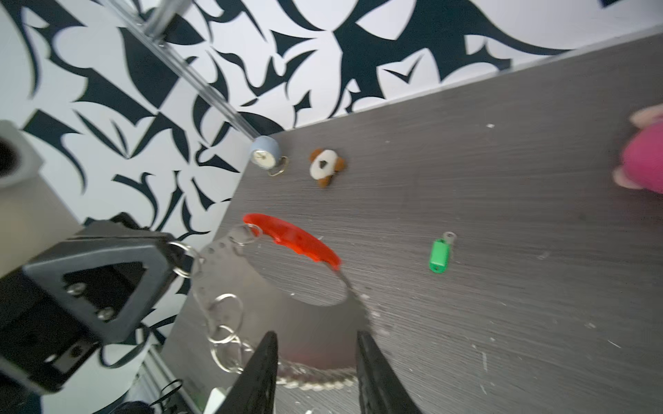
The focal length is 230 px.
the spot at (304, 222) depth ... 54.5 cm
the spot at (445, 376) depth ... 28.1 cm
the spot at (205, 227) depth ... 80.9 cm
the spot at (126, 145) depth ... 63.6 cm
